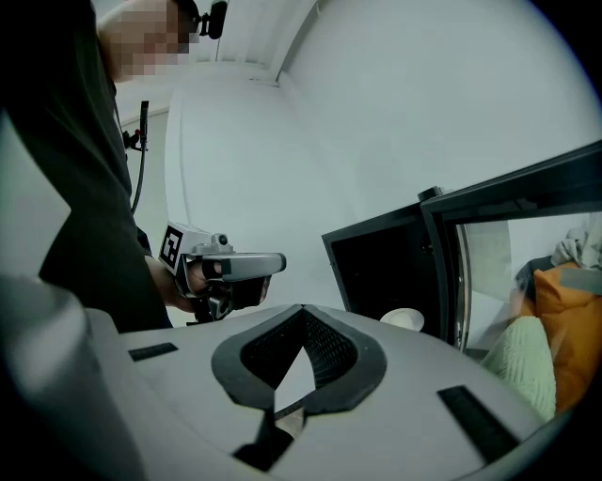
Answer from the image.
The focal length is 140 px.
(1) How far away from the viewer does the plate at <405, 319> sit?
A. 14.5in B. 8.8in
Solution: A
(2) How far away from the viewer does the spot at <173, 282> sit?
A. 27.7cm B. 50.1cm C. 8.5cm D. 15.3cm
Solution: D
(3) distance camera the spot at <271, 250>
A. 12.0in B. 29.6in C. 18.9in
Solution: B
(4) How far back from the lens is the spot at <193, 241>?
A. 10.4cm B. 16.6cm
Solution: B
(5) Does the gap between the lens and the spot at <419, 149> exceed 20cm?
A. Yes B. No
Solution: A
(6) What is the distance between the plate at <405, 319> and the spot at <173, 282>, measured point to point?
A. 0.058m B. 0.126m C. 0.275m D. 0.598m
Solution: D
